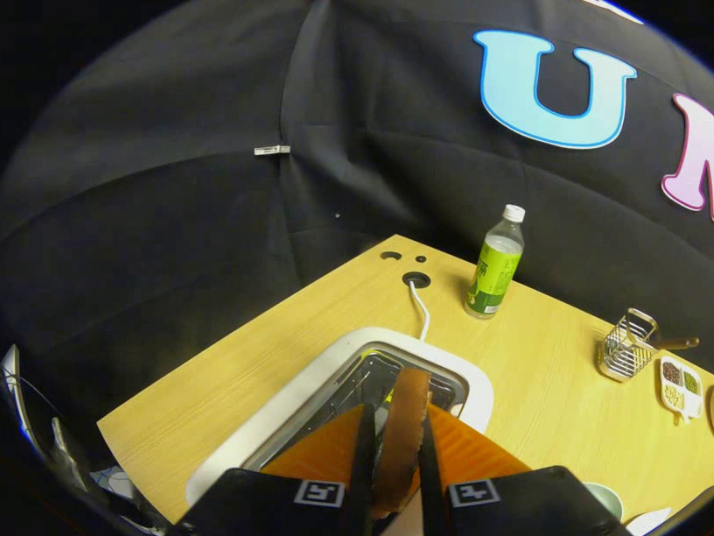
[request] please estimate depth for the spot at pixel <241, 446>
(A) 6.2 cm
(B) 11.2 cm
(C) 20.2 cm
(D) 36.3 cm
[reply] B
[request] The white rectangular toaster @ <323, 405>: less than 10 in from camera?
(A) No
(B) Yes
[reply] B
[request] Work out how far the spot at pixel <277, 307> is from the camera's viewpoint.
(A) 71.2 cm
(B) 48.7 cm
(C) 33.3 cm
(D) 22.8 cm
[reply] B
